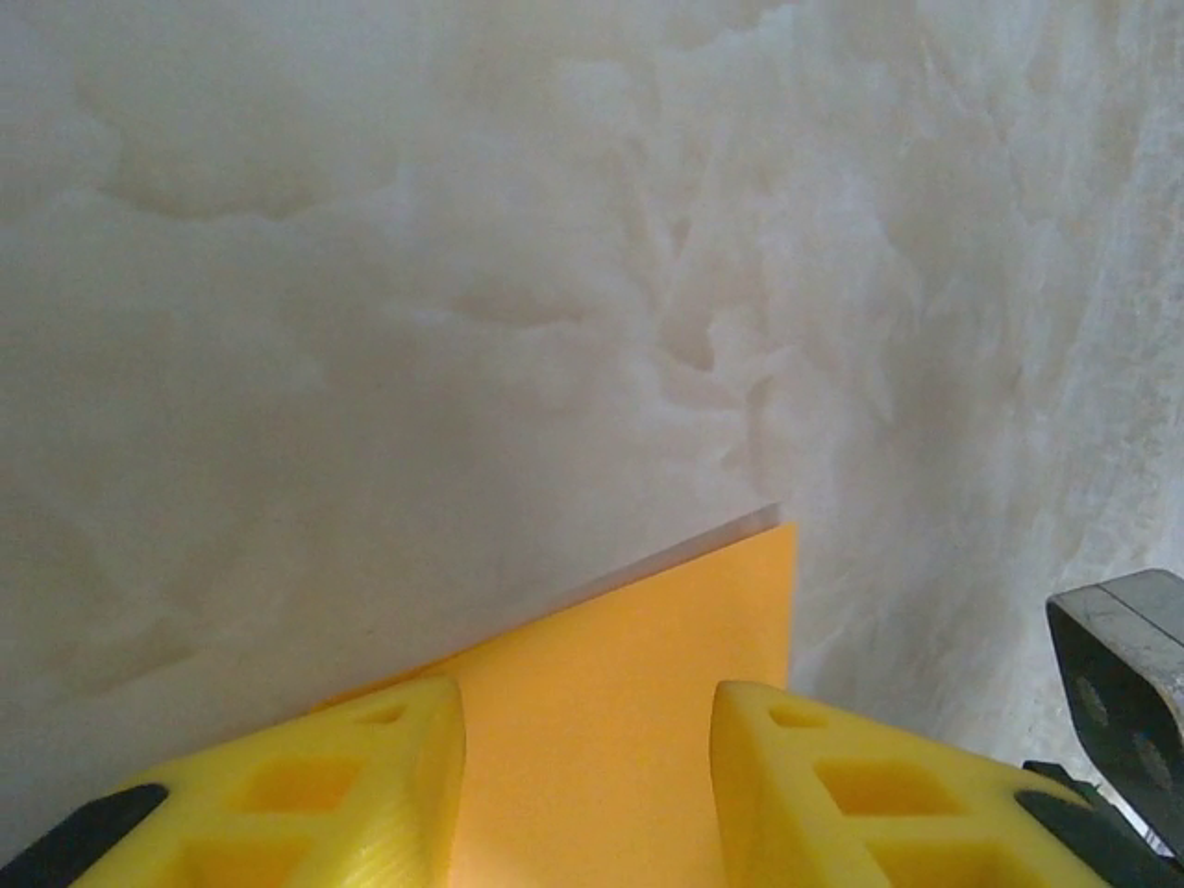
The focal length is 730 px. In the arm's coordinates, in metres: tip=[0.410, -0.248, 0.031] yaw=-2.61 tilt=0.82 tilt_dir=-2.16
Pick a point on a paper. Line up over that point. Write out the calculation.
Paper: pixel (629, 685)
Going straight down, the gripper lands at: (517, 680)
Gap right in the picture: about 0.023 m
Gap up in the picture: about -0.008 m
Picture right, in the arm's axes = (cos(yaw), sin(yaw)) = (cos(-2.61), sin(-2.61)) = (-0.862, -0.507)
Picture up, in the arm's axes = (-sin(yaw), cos(yaw)) = (0.507, -0.862)
Move = gap right * picture right + gap up * picture up = 0.023 * (-0.862, -0.507) + (-0.008) * (0.507, -0.862) = (-0.024, -0.005) m
Target = tip + move = (0.410, -0.248) + (-0.024, -0.005) = (0.386, -0.253) m
Length of the move = sqrt((-0.024)^2 + (-0.005)^2) = 0.025 m
Lined up before moving (within 0.02 m)? 0.025 >= 0.02, so no
